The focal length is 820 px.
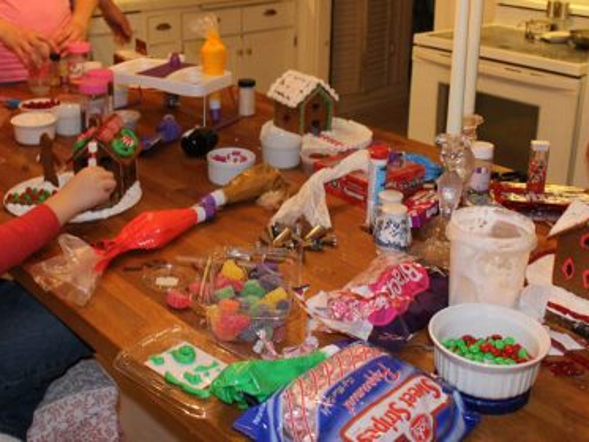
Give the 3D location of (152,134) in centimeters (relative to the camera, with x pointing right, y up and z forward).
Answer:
(-36, 22, 205)

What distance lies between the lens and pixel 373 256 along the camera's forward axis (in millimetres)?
1448

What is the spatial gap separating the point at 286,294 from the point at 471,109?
422mm

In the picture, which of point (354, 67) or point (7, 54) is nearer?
point (7, 54)

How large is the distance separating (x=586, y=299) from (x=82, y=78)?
5.19ft

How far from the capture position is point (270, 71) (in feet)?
15.6

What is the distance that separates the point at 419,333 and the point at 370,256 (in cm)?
27

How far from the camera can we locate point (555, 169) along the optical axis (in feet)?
10.6

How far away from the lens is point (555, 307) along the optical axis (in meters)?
1.26

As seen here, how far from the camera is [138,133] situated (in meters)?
2.09

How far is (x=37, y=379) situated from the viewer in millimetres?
1476

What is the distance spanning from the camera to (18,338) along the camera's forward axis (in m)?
1.49

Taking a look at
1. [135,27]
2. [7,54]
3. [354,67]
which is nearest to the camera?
[7,54]

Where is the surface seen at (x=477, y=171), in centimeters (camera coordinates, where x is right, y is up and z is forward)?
(35, 9, 158)

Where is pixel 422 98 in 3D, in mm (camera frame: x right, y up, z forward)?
(559, 537, 3624)

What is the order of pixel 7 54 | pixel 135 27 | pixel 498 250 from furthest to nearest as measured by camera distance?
1. pixel 135 27
2. pixel 7 54
3. pixel 498 250

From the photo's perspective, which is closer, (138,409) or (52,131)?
(138,409)

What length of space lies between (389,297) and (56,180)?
85cm

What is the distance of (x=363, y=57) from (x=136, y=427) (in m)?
4.09

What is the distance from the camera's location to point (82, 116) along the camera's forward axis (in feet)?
6.96

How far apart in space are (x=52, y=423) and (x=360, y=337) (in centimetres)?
64

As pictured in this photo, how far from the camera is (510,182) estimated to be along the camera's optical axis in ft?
5.71

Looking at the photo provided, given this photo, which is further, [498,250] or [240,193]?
[240,193]
